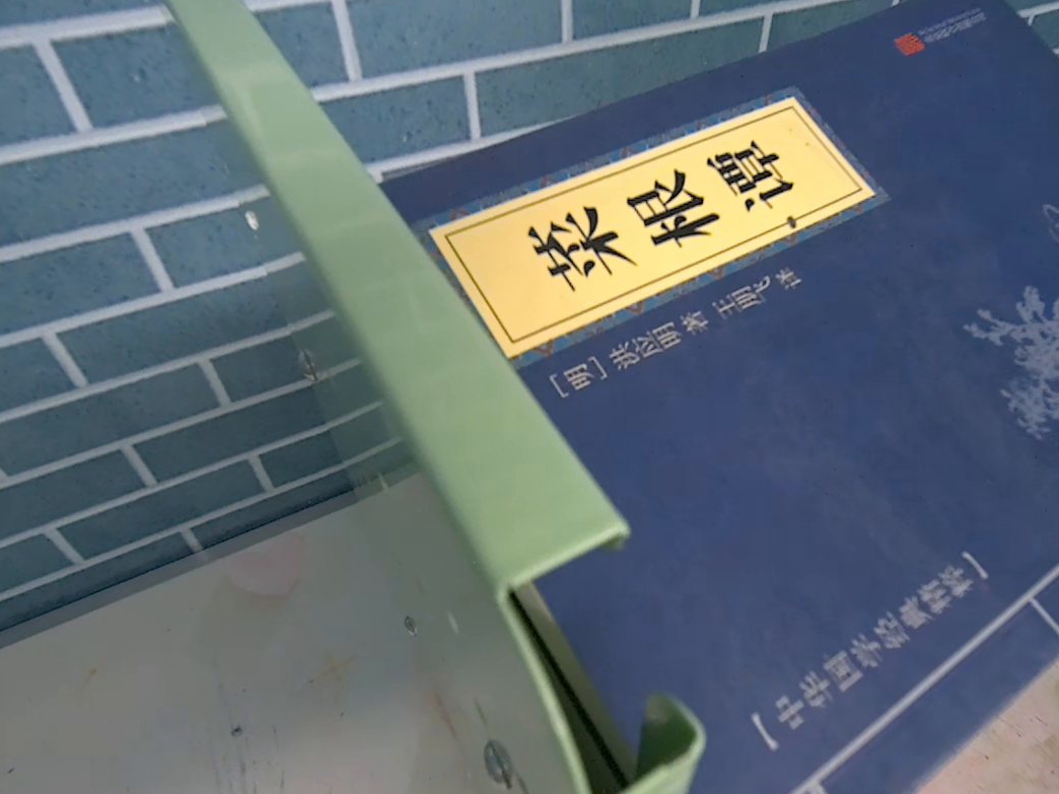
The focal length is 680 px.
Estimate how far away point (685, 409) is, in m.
0.12
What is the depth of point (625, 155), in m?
0.15
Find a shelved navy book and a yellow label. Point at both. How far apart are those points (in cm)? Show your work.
Shelved navy book: pixel (909, 365), depth ≈ 13.2 cm
Yellow label: pixel (571, 251), depth ≈ 13.2 cm
Offset across the image ≈ 6.9 cm
Depth offset = 13.2 - 13.2 = 0.0 cm
Total distance = sqrt(offset across the image^2 + depth offset^2) = sqrt(6.9^2 + 0.0^2) = 6.9 cm
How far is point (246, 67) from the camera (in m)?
0.12
